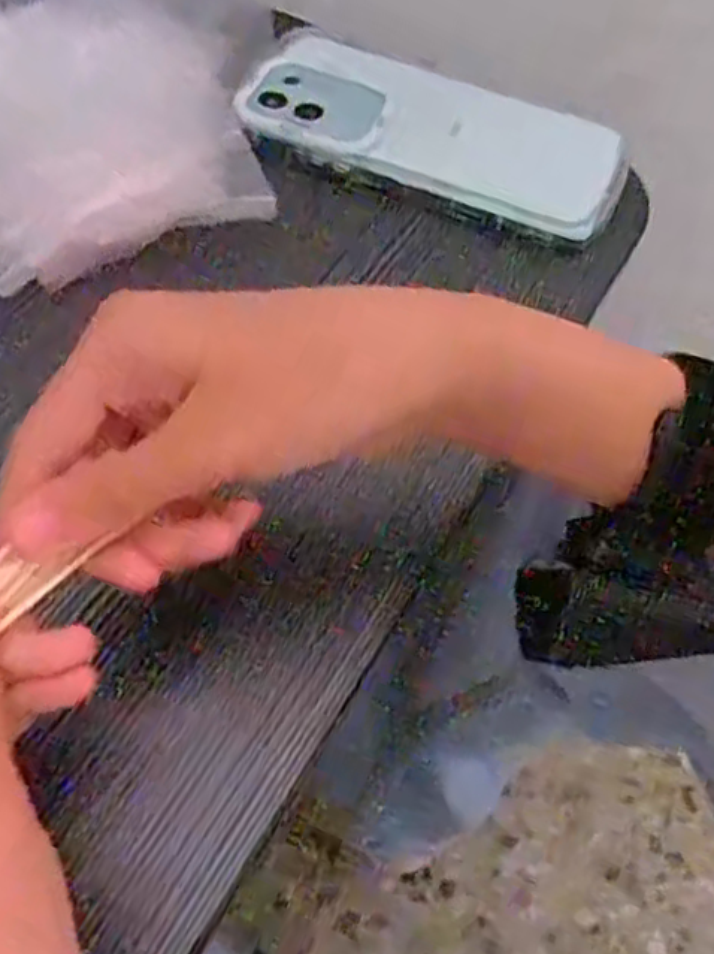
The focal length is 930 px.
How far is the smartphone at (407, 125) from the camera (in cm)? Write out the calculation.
Opposite edges: (248, 75), (619, 196)
Actual size across the view ≈ 17.2 cm
Apparent size = √((619 - 248)² + (196 - 75)²) = 390 px
Distance from the camera = focal length · actual size / apparent size = 930 · 17.2 / 390 = 41.0 cm
